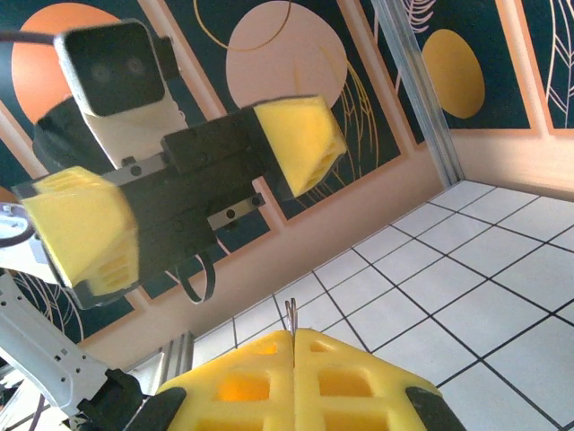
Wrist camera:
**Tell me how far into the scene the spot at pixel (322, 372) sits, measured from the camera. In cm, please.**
6.9 cm

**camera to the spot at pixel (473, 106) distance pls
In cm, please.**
68.4 cm

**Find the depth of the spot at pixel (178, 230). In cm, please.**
19.6 cm

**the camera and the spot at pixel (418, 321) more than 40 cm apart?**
yep

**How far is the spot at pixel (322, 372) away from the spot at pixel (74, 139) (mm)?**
244 mm

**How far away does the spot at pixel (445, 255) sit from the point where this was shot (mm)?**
599 mm

